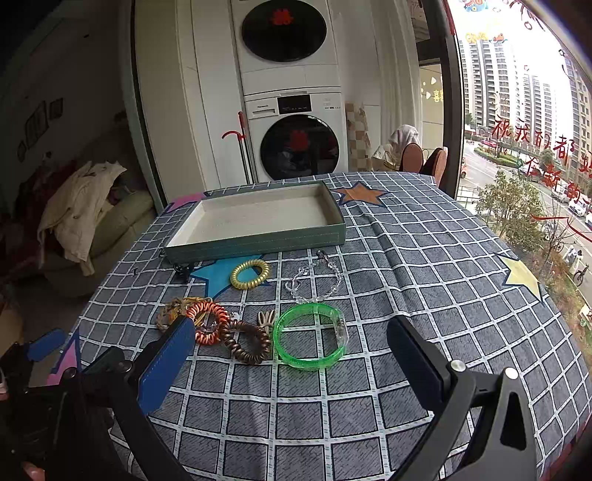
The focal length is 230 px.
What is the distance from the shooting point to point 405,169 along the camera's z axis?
0.87 metres

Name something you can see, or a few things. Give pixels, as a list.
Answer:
- clear chain [318, 279]
- green bangle [311, 339]

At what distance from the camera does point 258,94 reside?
110.1cm

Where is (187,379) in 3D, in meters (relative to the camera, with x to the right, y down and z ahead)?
(-0.100, 0.124, 0.182)

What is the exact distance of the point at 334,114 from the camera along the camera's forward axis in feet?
3.90

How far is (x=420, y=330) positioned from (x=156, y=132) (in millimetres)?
1323

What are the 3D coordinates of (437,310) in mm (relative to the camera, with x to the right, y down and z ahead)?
(166, 65, 211)

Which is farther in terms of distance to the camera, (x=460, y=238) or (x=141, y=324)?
(x=460, y=238)

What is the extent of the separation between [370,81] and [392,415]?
1730mm

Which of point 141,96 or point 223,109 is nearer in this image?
point 141,96

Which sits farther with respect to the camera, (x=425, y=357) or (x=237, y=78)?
(x=237, y=78)

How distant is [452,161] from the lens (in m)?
0.89

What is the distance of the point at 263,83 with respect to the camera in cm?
105.8

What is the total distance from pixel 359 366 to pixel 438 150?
3.373 feet

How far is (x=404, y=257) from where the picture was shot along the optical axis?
289mm

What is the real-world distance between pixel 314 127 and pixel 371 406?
140.3 cm

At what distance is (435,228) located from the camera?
1.132 feet

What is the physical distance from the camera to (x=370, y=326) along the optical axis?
0.21 meters
